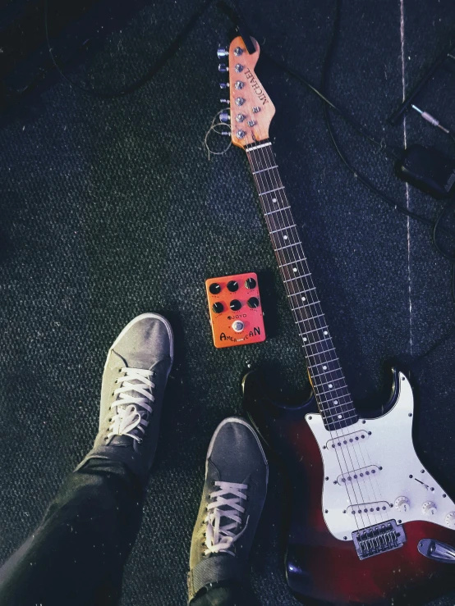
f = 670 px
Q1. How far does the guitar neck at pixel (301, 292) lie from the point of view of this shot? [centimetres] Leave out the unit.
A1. 110.0

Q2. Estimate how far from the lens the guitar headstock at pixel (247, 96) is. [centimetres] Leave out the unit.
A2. 104.0

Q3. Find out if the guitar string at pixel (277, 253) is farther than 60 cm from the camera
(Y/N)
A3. Y

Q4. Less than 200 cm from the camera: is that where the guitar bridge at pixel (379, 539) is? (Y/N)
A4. Y

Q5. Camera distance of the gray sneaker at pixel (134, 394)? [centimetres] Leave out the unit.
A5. 114.8

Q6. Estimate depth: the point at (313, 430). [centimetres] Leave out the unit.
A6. 109.6

